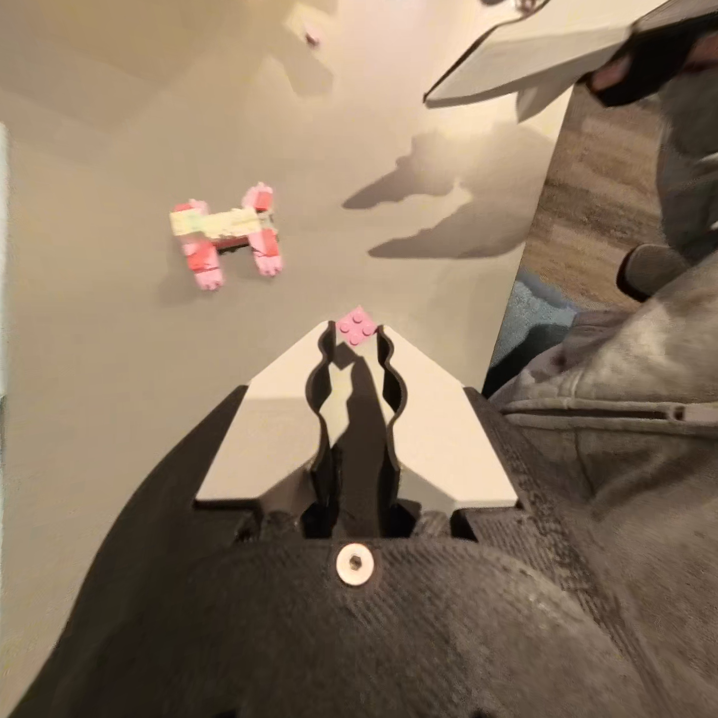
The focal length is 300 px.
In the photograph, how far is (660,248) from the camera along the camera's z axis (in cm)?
34.6

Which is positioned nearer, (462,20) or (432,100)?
(432,100)

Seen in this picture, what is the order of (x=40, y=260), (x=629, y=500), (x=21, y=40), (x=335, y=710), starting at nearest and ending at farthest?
(x=335, y=710), (x=629, y=500), (x=40, y=260), (x=21, y=40)

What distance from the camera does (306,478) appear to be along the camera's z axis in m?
0.069

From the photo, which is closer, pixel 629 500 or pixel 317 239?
pixel 629 500

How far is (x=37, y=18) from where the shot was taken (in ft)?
0.774

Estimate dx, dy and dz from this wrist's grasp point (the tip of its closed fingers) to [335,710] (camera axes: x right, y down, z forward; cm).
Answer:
(-0.3, 5.8, -11.5)

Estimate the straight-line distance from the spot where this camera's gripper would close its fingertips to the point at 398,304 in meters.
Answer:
0.071

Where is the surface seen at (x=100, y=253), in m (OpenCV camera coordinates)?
(-0.174, -0.071, 0.203)

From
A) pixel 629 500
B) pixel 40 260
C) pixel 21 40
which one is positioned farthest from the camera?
pixel 21 40

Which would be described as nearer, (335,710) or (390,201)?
(335,710)

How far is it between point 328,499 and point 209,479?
0.128m

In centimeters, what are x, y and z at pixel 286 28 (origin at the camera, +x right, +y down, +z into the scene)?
(-6.1, -27.9, 25.5)

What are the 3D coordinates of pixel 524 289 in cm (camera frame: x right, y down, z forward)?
(18.3, -7.7, 33.3)

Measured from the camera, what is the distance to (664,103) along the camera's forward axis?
0.595 ft

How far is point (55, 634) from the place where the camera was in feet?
0.522

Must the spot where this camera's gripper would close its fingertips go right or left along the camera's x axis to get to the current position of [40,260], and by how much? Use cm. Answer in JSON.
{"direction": "left", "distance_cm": 20.9}

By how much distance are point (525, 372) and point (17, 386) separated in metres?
0.345

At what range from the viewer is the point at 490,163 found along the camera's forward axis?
0.801 ft

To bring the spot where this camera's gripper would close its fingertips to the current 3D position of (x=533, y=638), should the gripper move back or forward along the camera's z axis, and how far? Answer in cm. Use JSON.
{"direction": "back", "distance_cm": 11.0}

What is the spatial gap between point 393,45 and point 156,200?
0.240 m

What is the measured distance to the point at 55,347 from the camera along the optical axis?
18.8cm

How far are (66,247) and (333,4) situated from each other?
300mm

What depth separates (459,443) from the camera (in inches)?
3.02

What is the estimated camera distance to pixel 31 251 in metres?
0.199

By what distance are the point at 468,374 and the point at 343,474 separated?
10.7cm

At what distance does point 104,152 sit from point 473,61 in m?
0.254
